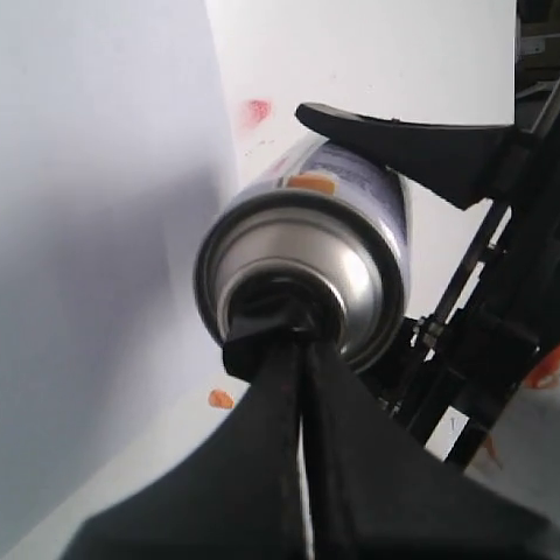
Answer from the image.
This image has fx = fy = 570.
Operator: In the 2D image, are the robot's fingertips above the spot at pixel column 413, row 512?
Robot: Yes.
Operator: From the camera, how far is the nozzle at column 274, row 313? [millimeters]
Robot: I'd say 121 mm.
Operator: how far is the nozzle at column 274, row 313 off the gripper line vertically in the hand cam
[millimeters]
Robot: Roughly 18 mm up.
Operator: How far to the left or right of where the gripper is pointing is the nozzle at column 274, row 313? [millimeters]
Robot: Probably 7 mm to the left.
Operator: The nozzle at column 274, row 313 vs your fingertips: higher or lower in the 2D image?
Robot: The nozzle at column 274, row 313 is higher in the 2D image.
